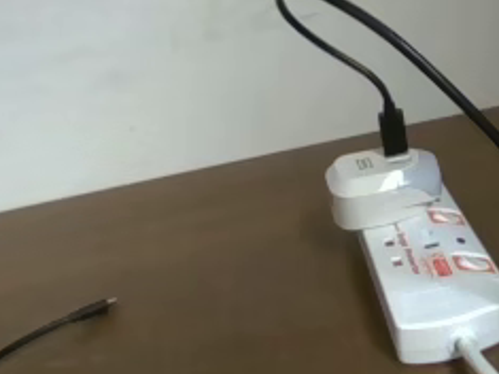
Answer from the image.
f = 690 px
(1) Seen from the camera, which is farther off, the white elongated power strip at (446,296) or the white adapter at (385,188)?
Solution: white adapter
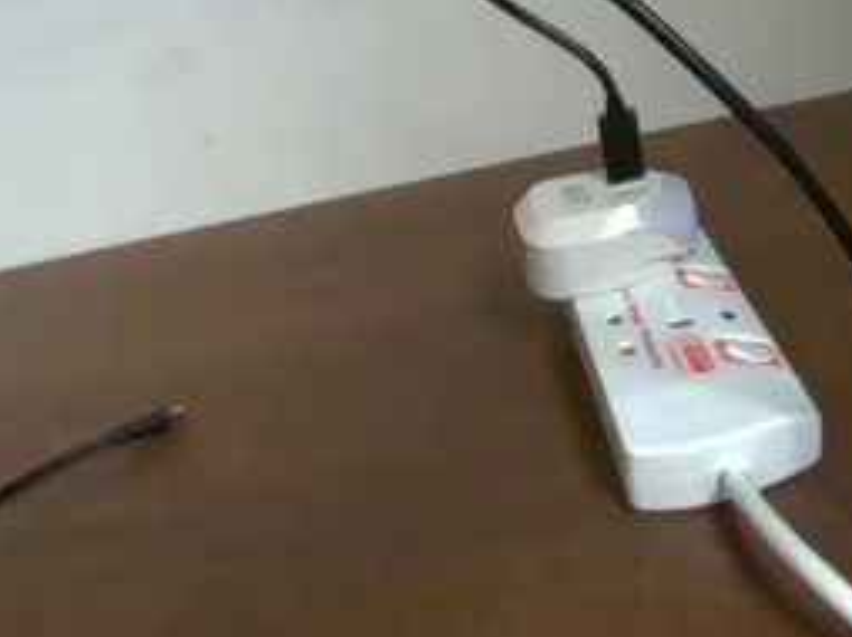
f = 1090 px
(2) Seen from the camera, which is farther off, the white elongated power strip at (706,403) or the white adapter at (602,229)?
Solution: white adapter
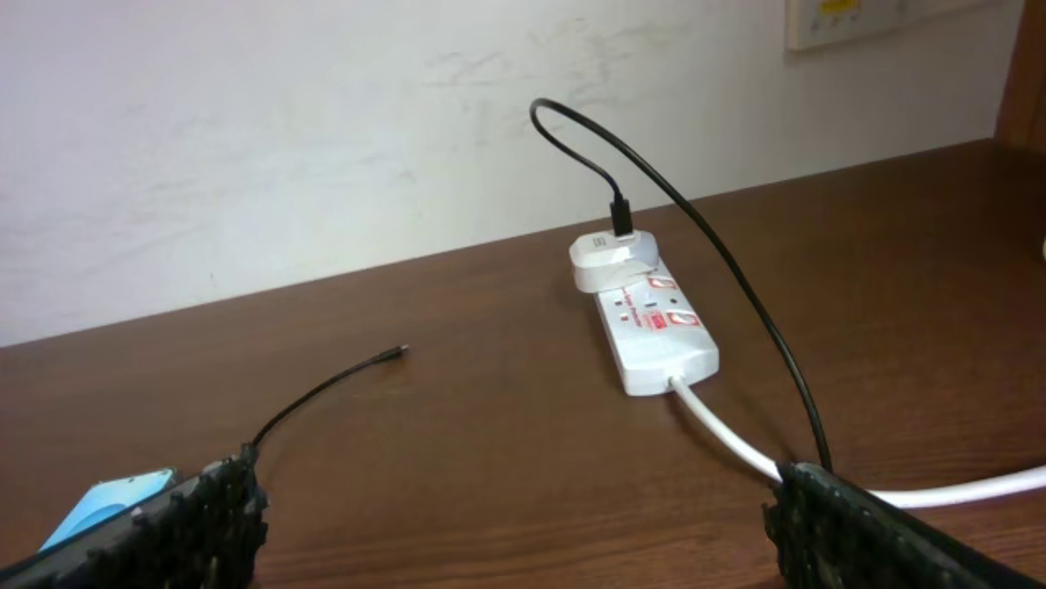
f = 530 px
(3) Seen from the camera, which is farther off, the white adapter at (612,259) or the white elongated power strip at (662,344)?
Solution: white adapter
